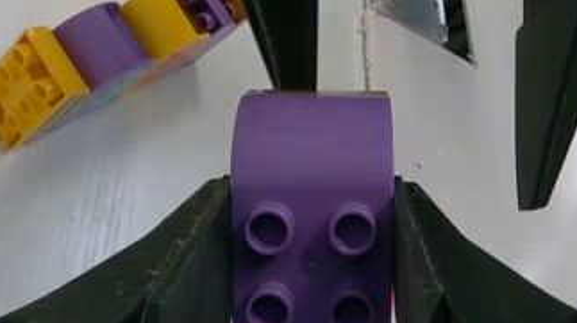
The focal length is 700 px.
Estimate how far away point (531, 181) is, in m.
0.190
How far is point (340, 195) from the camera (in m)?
0.136
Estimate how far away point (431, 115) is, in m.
0.537
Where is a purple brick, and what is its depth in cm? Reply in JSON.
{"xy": [311, 156], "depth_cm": 13.7}
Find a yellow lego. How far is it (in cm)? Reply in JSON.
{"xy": [34, 84], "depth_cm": 27.8}
